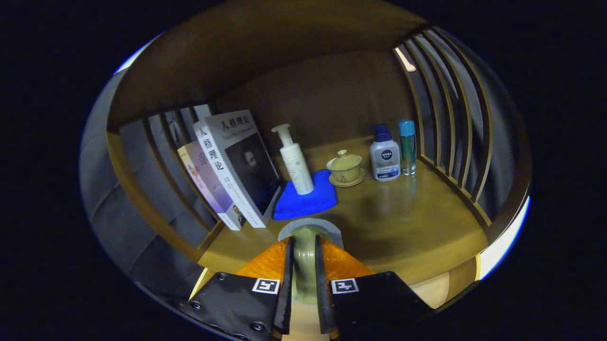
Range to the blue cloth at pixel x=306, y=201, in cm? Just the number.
30.5
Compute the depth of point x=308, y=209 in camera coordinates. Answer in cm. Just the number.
29.8
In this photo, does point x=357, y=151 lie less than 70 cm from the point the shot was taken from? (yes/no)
yes
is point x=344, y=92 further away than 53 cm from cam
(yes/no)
no
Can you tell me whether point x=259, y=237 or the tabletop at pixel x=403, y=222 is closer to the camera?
tabletop at pixel x=403, y=222
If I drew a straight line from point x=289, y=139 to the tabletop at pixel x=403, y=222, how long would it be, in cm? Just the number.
27.7
